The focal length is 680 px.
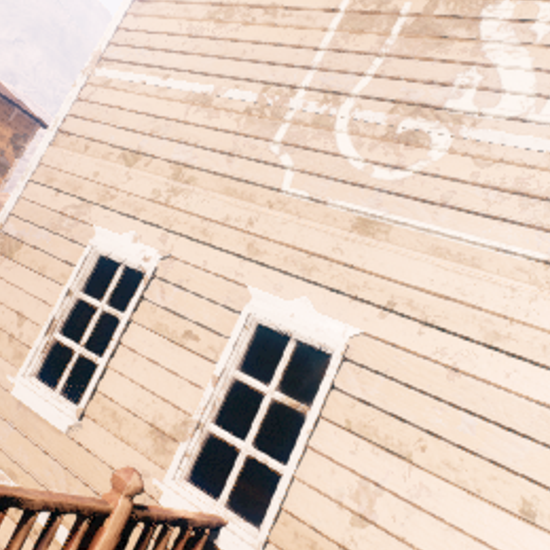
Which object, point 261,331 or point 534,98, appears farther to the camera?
point 261,331

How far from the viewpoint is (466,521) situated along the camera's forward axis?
13.9ft

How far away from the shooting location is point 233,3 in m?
6.82

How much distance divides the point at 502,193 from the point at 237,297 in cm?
217

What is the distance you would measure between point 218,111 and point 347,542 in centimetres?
386

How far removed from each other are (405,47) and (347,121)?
0.81 metres

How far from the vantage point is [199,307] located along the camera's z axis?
5.69m

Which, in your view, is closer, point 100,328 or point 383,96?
point 383,96

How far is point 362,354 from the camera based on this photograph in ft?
16.0

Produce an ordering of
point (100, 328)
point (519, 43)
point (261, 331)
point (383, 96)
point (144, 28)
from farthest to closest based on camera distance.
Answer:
point (261, 331) > point (100, 328) > point (144, 28) > point (383, 96) > point (519, 43)

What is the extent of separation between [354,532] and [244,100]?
3748 millimetres

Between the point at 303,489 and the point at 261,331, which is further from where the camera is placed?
the point at 261,331

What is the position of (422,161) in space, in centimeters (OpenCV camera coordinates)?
(112, -89, 515)

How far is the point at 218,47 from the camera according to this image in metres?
6.70

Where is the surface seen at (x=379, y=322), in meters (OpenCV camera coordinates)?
(0.73, 0.30, 4.89)

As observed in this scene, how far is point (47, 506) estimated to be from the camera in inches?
138

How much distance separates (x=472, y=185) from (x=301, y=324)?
161 cm

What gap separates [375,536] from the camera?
4.47 metres

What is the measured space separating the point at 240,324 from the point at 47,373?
2.51 metres

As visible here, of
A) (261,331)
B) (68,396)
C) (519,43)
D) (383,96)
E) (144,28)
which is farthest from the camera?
(261,331)

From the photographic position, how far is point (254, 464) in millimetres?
12993

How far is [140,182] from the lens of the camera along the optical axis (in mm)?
6522

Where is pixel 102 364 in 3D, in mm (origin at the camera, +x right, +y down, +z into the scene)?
(-1489, 734, 5912)
